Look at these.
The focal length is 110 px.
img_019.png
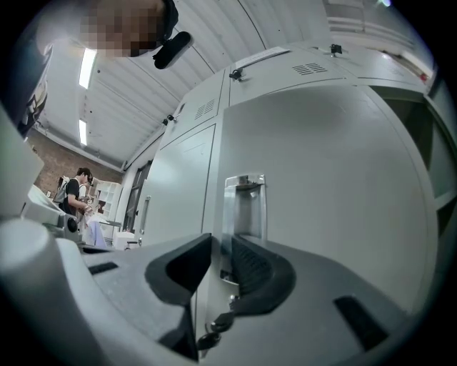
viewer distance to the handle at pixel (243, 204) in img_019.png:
12.3 centimetres
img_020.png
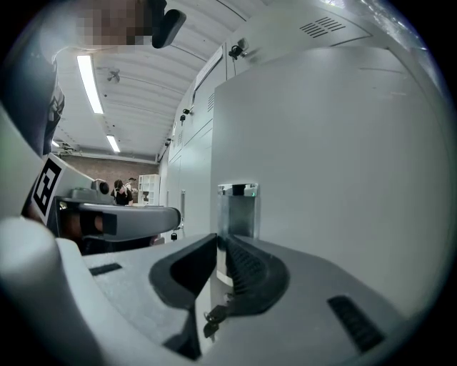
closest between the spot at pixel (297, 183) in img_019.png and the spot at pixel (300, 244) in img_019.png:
the spot at pixel (300, 244) in img_019.png
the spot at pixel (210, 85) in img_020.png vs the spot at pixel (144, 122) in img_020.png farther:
the spot at pixel (144, 122) in img_020.png
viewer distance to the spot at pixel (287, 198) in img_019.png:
10.9 centimetres
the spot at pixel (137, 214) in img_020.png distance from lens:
8.1 centimetres
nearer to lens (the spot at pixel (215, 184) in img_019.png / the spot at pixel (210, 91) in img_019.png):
the spot at pixel (215, 184) in img_019.png
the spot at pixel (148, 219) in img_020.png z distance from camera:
8.7 centimetres
